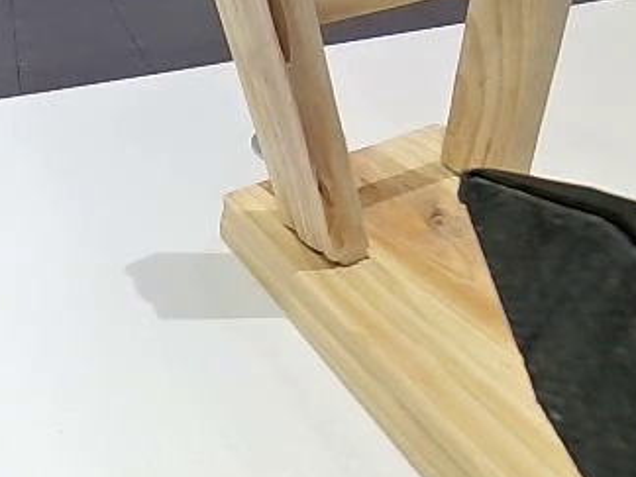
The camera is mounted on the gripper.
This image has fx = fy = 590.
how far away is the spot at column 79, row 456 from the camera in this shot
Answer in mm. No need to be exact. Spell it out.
two hundred fourteen millimetres
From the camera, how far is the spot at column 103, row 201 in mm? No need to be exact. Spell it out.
three hundred forty-two millimetres
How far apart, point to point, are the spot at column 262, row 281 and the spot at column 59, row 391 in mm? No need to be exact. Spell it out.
one hundred five millimetres
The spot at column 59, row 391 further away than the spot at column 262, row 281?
nope
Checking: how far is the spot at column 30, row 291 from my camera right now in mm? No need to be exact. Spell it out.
two hundred eighty millimetres
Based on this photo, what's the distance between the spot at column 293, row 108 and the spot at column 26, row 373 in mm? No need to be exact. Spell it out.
one hundred fifty-six millimetres
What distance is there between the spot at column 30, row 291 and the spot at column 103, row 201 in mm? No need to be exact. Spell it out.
eighty-one millimetres
